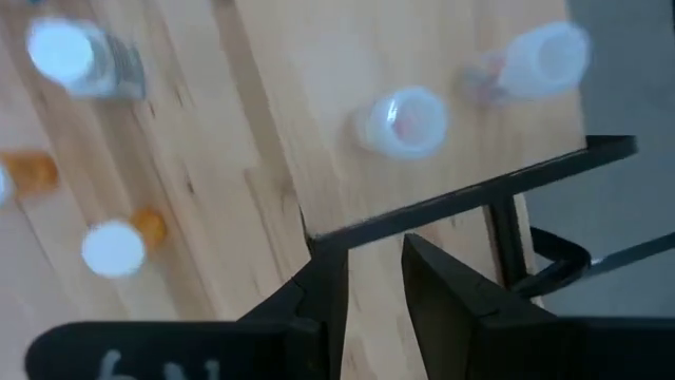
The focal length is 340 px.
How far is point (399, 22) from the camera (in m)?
0.20
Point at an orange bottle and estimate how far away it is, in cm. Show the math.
Position in the image: (29, 173)
Endpoints: (25, 150), (29, 195)
Size in the image = sqrt((29 - 25)**2 + (195 - 150)**2) = 45 px
Physical size ~ 3.9 cm
Distance from the camera = focal length * physical size / size in the image = 340 * 3.9 / 45 = 29.5 cm
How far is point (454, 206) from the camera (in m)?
0.20
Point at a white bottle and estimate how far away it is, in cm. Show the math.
Position in the image: (80, 57)
Endpoints: (30, 55), (139, 61)
Size in the image = sqrt((139 - 30)**2 + (61 - 55)**2) = 109 px
Physical size ~ 8.0 cm
Distance from the camera = focal length * physical size / size in the image = 340 * 8.0 / 109 = 25.0 cm
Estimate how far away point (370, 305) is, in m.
0.39
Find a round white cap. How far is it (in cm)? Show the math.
Position in the image: (59, 43)
Endpoints: (32, 58), (89, 39)
Size in the image = sqrt((89 - 32)**2 + (58 - 39)**2) = 60 px
Physical size ~ 3.8 cm
Distance from the camera = focal length * physical size / size in the image = 340 * 3.8 / 60 = 21.5 cm
